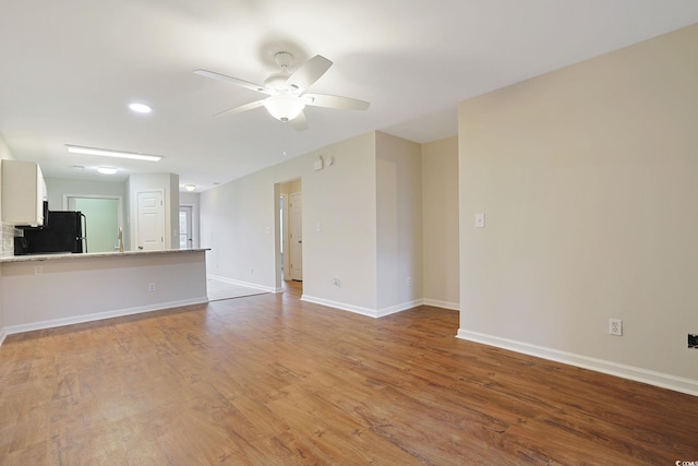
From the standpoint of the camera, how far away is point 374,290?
4.19 meters

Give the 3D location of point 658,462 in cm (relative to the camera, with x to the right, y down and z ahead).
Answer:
(147, 109, 152)

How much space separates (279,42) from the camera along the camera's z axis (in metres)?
2.18

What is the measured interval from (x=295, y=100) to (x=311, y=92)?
2.57 ft

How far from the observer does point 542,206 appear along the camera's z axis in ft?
9.07

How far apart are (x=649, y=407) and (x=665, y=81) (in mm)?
2159

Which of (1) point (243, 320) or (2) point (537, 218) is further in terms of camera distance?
(1) point (243, 320)

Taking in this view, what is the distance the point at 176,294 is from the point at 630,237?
5538 millimetres

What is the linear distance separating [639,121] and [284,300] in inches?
189

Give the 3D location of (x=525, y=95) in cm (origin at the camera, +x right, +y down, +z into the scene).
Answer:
(156, -122, 284)

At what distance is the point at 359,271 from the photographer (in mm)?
4375

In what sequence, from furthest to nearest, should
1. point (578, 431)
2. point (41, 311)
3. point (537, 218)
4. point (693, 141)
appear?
1. point (41, 311)
2. point (537, 218)
3. point (693, 141)
4. point (578, 431)

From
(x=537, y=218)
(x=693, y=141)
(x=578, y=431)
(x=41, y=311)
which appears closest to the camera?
(x=578, y=431)

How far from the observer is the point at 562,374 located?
2432 mm

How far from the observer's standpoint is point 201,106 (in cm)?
322

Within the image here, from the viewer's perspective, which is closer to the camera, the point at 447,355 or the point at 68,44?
the point at 68,44

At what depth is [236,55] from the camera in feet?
7.66

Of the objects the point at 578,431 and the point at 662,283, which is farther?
the point at 662,283

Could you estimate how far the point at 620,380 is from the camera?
2.33 meters

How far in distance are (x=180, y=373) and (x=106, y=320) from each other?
254 cm

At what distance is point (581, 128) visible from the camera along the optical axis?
2.56 meters

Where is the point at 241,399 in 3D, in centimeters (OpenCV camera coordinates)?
(-72, 112, 215)

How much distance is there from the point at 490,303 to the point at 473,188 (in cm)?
114
